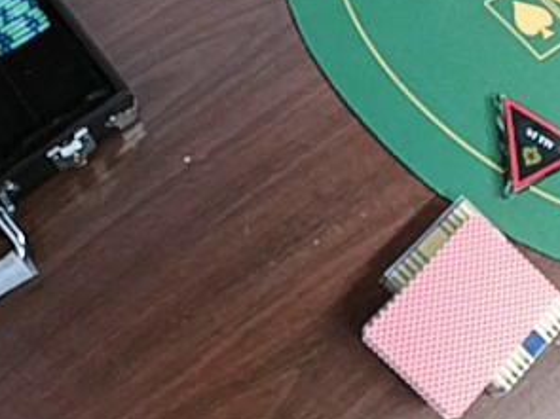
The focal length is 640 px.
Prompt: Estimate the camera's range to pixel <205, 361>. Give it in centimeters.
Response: It's about 33.5 cm away.

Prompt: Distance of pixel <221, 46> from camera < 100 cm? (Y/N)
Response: Y

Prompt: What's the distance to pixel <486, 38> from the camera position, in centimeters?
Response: Its depth is about 40.5 cm.

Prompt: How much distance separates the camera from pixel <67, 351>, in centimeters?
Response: Estimated at 33.7 cm.

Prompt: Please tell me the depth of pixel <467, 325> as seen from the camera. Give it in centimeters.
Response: The depth is 30.6 cm.

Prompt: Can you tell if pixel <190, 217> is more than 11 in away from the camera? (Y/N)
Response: Y

